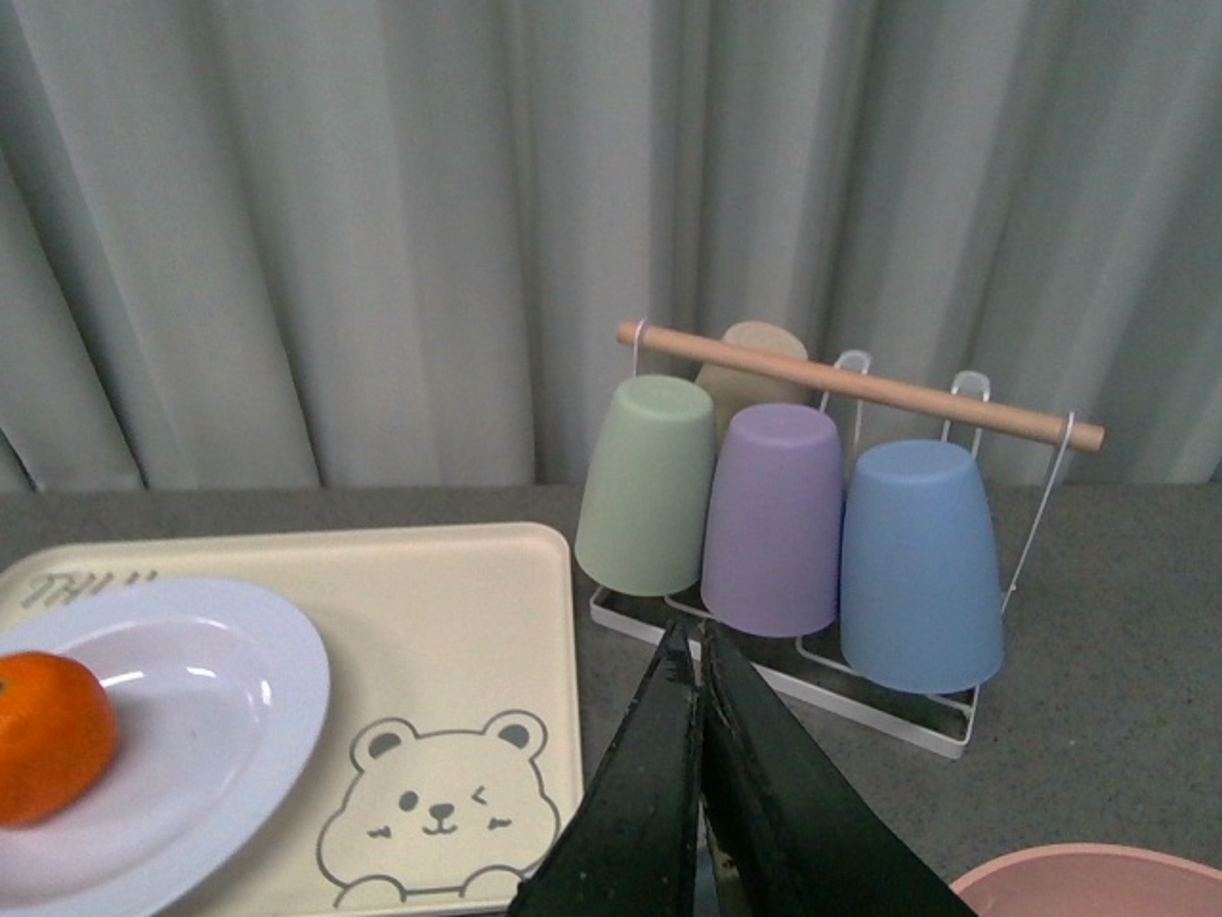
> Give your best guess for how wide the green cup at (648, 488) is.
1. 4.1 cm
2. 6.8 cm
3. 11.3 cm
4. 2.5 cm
2
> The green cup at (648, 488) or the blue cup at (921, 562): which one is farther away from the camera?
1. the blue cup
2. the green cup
2
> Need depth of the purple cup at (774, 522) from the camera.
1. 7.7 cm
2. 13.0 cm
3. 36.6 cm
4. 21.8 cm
3
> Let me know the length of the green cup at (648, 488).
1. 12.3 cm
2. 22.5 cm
1
